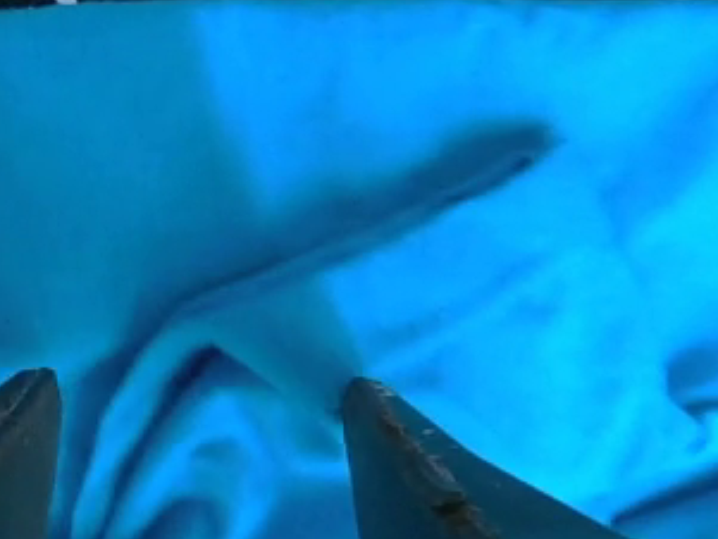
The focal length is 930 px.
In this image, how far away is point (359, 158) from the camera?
0.540ft

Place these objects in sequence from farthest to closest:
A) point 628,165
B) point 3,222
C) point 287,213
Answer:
point 628,165
point 287,213
point 3,222

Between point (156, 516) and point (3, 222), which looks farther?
point (156, 516)

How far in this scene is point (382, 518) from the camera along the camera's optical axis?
0.421ft

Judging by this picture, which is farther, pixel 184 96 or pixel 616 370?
pixel 616 370

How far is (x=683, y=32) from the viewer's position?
18.0 centimetres

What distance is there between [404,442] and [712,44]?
108mm

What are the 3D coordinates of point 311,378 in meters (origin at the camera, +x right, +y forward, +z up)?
(-0.009, 0.166, -0.019)

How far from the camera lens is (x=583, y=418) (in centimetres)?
19.5

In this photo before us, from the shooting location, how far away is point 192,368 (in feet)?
0.542

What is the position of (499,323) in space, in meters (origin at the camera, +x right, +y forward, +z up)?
(0.025, 0.178, -0.010)

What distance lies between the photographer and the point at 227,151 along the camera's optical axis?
154 millimetres

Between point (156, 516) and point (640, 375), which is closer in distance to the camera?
point (156, 516)

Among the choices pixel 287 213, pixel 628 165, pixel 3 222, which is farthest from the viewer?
pixel 628 165

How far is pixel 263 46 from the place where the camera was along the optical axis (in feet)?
0.495

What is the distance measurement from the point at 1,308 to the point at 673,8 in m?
0.130

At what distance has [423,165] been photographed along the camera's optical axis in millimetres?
170

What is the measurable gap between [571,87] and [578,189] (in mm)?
19

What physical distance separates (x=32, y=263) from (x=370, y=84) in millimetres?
65

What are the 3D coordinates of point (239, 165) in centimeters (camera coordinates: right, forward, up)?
(-2.0, 15.6, 1.7)

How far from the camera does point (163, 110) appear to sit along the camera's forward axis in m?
0.147

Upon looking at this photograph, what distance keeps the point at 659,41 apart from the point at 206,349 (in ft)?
0.327

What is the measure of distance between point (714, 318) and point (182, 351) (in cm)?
12.4
